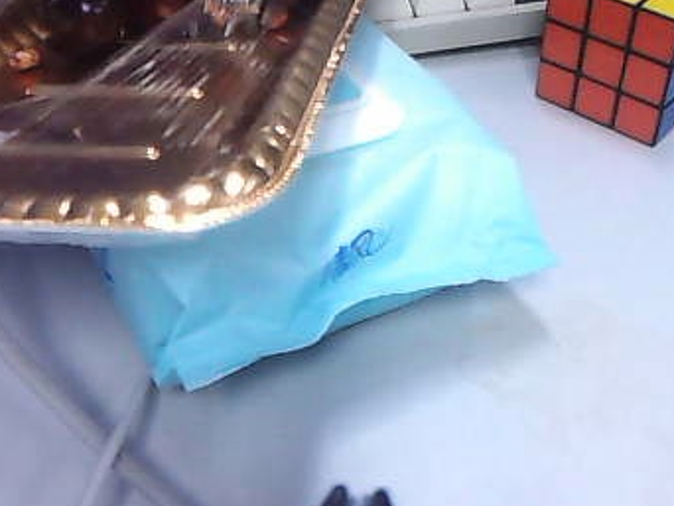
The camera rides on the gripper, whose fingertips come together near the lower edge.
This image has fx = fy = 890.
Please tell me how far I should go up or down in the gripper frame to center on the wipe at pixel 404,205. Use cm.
6 cm down
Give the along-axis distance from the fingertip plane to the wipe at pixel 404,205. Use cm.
14 cm
